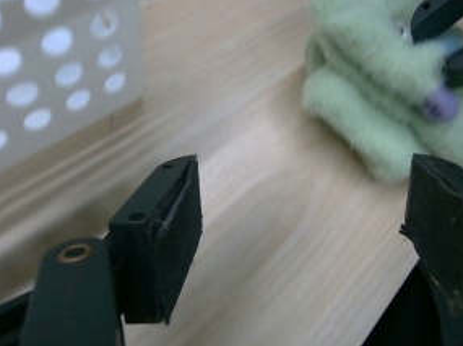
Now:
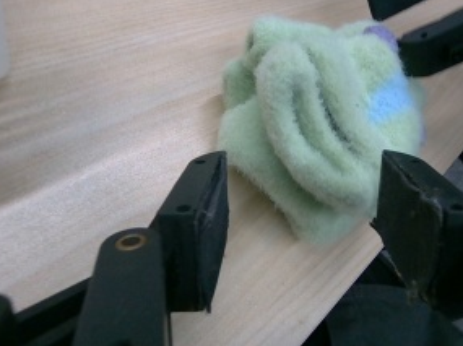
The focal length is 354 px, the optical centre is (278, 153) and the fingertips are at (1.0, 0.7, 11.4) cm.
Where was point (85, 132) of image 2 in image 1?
[204, 128]
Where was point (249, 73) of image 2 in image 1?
[320, 49]
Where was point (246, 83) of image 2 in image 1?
[320, 54]
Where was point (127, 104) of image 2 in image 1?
[229, 100]
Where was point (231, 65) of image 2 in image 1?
[308, 40]
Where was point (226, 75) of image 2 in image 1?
[306, 48]
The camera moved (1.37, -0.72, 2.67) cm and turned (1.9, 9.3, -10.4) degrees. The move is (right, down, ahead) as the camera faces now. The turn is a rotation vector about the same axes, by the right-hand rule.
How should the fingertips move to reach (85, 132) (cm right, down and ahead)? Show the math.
Same point in image 1: (204, 128)
Lens distortion: small
Without the rotation = (204, 128) rotated by (-1.9, -9.3, 10.4) degrees = (147, 120)
Disparity in x = 147 − 85 = 62 px
Pixels from centre = 147 − 278 = -131 px
Depth = (focal length × move right − pixels from centre × move ahead) ÷ disparity = (354 × 1.37 − (-131) × 2.67) ÷ 62 = (484.98 − (-349.77)) ÷ 62 = 834.75 ÷ 62 = 13.5 cm
Right of the camera = (x − centre x) × depth ÷ focal length = (85 − 278) × 13.5 ÷ 354 = -7.4 cm
Down from the camera = (y − centre y) × depth ÷ focal length = (132 − 153) × 13.5 ÷ 354 = -0.8 cm
From the fingertips = (right, down, depth) − fingertips = (-7.4, -0.8, 13.5) − (1.0, 0.7, 11.4) = (-8.4, -1.5, 2.1) cm
Between the fingers? no
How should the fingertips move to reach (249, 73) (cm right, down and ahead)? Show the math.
Same point in image 1: (320, 49)
Lens distortion: small
Without the rotation = (320, 49) rotated by (-1.9, -9.3, 10.4) degrees = (279, 66)
Disparity in x = 279 − 249 = 30 px
Pixels from centre = 279 − 278 = 1 px
Depth = (focal length × move right − pixels from centre × move ahead) ÷ disparity = (354 × 1.37 − 1 × 2.67) ÷ 30 = (484.98 − 2.67) ÷ 30 = 482.31 ÷ 30 = 16.1 cm
Right of the camera = (x − centre x) × depth ÷ focal length = (249 − 278) × 16.1 ÷ 354 = -1.3 cm
Down from the camera = (y − centre y) × depth ÷ focal length = (73 − 153) × 16.1 ÷ 354 = -3.6 cm
From the fingertips = (right, down, depth) − fingertips = (-1.3, -3.6, 16.1) − (1.0, 0.7, 11.4) = (-2.3, -4.3, 4.7) cm
Between the fingers? no
